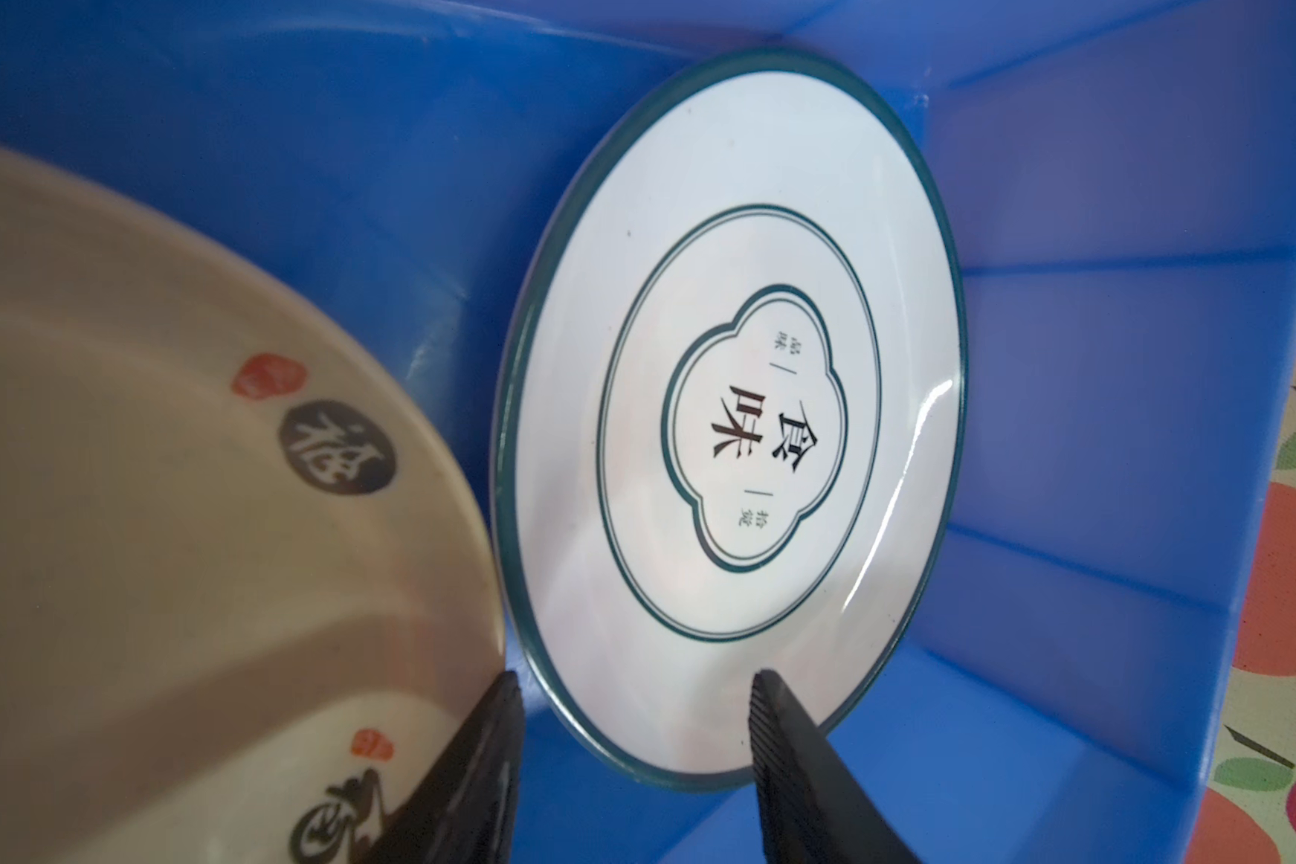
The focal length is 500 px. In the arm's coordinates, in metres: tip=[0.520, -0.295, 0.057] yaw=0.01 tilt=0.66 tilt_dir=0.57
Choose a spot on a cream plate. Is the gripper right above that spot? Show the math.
Cream plate: pixel (166, 513)
Spot straight below the gripper: (590, 649)
Error right in the picture ≈ -0.065 m
Error up in the picture ≈ 0.040 m
Picture right, in the arm's axes = (cos(yaw), sin(yaw)) = (cos(0.01), sin(0.01)) = (1.000, 0.010)
Picture up, in the arm's axes = (-sin(yaw), cos(yaw)) = (-0.010, 1.000)
Move = error right × picture right + error up × picture up = -0.065 × (1.000, 0.010) + 0.040 × (-0.010, 1.000) = (-0.065, 0.039) m
New position = tip + move = (0.520, -0.295) + (-0.065, 0.039) = (0.455, -0.256) m
Length of the move = √((-0.065)² + 0.039²) = 0.076 m
Lined up (within 0.02 m)? 0.076 ≥ 0.02, so no
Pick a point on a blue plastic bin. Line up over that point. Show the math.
Blue plastic bin: pixel (1094, 435)
Spot straight below the gripper: (590, 649)
Error right in the picture ≈ 0.163 m
Error up in the picture ≈ 0.032 m
Picture right, in the arm's axes = (cos(yaw), sin(yaw)) = (cos(0.01), sin(0.01)) = (1.000, 0.010)
Picture up, in the arm's axes = (-sin(yaw), cos(yaw)) = (-0.010, 1.000)
Move = error right × picture right + error up × picture up = 0.163 × (1.000, 0.010) + 0.032 × (-0.010, 1.000) = (0.163, 0.034) m
New position = tip + move = (0.520, -0.295) + (0.163, 0.034) = (0.683, -0.261) m
Length of the move = √(0.163² + 0.034²) = 0.167 m
Already lined up (within 0.02 m)? 0.167 ≥ 0.02, so no
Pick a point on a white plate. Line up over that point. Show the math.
White plate: pixel (732, 435)
Spot straight below the gripper: (590, 649)
Error right in the picture ≈ 0.049 m
Error up in the picture ≈ 0.038 m
Picture right, in the arm's axes = (cos(yaw), sin(yaw)) = (cos(0.01), sin(0.01)) = (1.000, 0.010)
Picture up, in the arm's axes = (-sin(yaw), cos(yaw)) = (-0.010, 1.000)
Move = error right × picture right + error up × picture up = 0.049 × (1.000, 0.010) + 0.038 × (-0.010, 1.000) = (0.049, 0.038) m
New position = tip + move = (0.520, -0.295) + (0.049, 0.038) = (0.569, -0.257) m
Length of the move = √(0.049² + 0.038²) = 0.062 m
Already lined up (within 0.02 m)? 0.062 ≥ 0.02, so no
